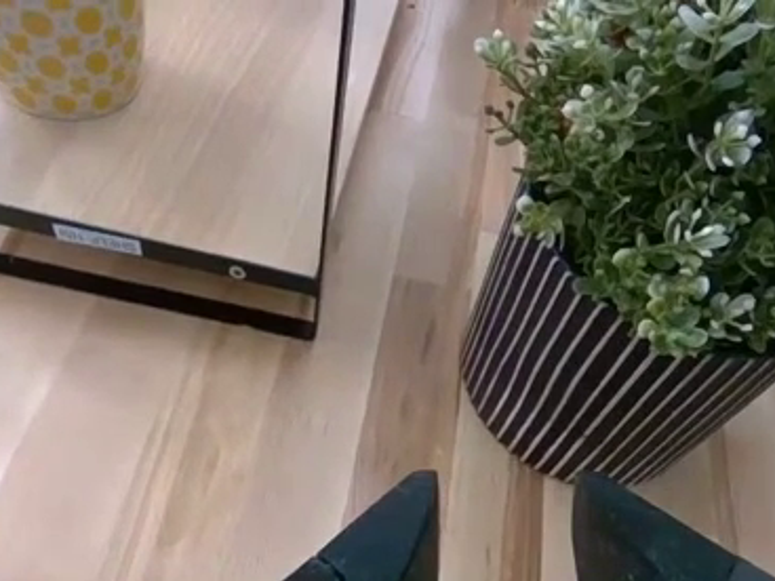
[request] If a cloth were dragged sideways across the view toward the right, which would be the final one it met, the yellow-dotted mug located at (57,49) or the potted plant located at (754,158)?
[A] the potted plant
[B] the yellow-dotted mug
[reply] A
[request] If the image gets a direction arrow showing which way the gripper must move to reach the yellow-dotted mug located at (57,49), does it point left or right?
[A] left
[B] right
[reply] A
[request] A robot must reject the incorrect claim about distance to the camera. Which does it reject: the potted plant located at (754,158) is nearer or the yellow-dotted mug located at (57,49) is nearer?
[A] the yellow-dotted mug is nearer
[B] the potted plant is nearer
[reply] A
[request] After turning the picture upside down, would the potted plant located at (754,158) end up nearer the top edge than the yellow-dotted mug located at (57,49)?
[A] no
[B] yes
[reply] B
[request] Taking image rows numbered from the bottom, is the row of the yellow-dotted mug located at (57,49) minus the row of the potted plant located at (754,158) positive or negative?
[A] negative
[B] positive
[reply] B
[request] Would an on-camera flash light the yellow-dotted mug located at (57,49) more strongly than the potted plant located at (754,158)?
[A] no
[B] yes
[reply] A
